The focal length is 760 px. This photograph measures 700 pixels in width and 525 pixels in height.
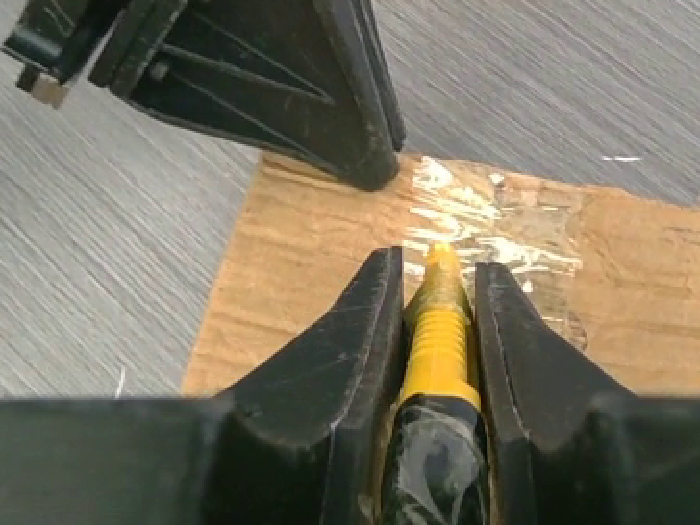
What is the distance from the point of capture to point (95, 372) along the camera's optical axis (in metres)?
0.401

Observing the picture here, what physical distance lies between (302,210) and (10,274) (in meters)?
0.255

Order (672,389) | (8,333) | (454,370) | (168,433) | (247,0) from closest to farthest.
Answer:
(168,433), (454,370), (247,0), (672,389), (8,333)

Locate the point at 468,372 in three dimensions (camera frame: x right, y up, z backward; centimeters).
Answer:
(1.6, -1.5, -10.2)

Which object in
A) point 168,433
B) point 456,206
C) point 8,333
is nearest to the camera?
point 168,433

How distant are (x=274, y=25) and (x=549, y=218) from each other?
96 millimetres

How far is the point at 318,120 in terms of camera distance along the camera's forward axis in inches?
8.04

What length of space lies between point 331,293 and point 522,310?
111mm

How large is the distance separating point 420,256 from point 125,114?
11.09 inches

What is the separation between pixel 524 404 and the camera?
78mm

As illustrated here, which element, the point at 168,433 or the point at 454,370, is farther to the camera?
the point at 454,370

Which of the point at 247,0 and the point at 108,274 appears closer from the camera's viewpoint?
the point at 247,0

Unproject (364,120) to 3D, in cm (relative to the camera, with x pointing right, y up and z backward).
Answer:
(0.4, 3.8, -20.2)

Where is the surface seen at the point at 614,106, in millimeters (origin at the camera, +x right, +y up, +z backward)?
(154, 91, -419)

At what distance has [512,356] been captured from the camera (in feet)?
0.307

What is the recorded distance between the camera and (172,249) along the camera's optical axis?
0.417 m

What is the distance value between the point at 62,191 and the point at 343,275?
0.877 feet

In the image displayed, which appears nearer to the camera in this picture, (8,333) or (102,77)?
(102,77)

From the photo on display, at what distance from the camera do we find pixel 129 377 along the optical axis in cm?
39.9

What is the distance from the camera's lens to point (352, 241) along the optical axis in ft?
0.733

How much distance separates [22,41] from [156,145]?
27.5 centimetres

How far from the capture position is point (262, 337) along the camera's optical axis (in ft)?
0.702

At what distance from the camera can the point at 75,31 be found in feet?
0.551
